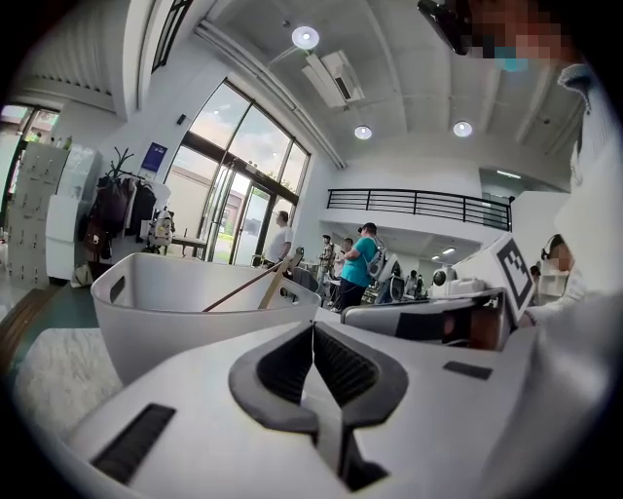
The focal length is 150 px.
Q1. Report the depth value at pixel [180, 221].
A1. Around 7.1 ft.

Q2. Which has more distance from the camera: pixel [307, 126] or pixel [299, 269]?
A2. Pixel [307, 126].

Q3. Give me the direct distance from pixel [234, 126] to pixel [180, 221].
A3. Around 7.7 ft.

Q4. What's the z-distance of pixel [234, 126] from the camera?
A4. Around 8.1 ft.

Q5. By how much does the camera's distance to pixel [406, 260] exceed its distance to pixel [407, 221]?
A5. Around 8.9 ft.

